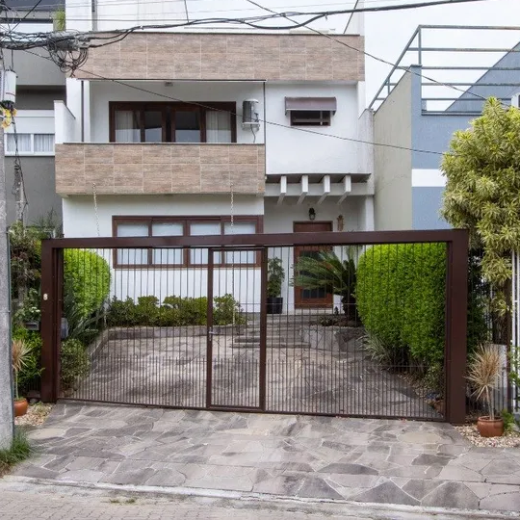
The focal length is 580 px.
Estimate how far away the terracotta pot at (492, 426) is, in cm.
687.9
